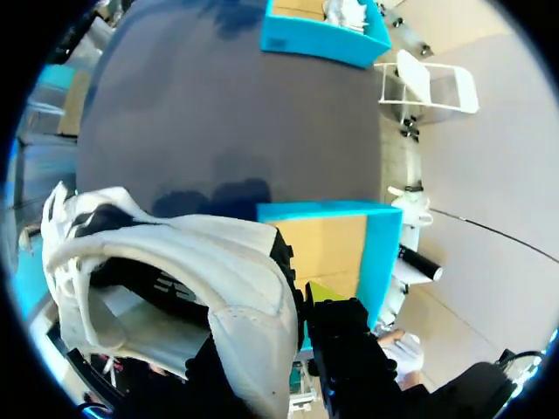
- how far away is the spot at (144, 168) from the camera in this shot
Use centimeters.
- 33.7 centimeters
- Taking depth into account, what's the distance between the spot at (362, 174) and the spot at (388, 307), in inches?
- 80.5 inches
